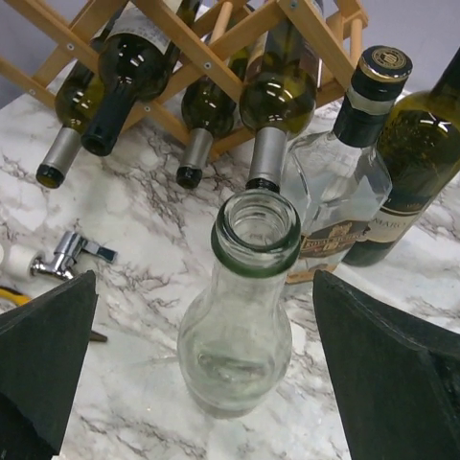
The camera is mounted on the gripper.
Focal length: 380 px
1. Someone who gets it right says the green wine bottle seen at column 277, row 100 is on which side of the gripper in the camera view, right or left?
right
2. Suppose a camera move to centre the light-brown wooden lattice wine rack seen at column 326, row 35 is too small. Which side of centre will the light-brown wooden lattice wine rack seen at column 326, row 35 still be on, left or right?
right
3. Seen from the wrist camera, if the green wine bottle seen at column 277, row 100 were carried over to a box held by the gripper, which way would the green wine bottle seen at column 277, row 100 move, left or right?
left
